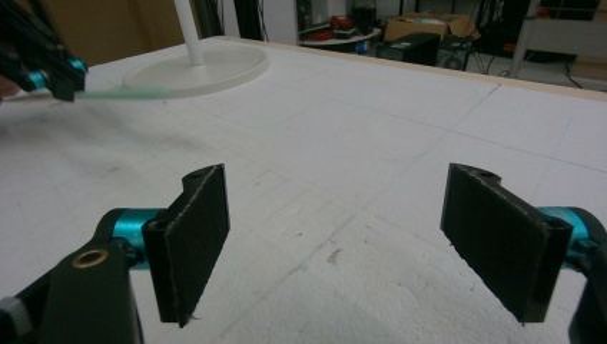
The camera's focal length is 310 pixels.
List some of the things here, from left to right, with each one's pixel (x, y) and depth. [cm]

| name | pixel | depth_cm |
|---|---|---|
| white round stand | [196, 72] | 43.8 |
| black electronic device | [345, 35] | 259.7 |
| black electronic device | [364, 19] | 278.1 |
| black electronic device | [413, 48] | 156.7 |
| black electronic device | [454, 52] | 152.4 |
| cardboard box | [458, 25] | 214.2 |

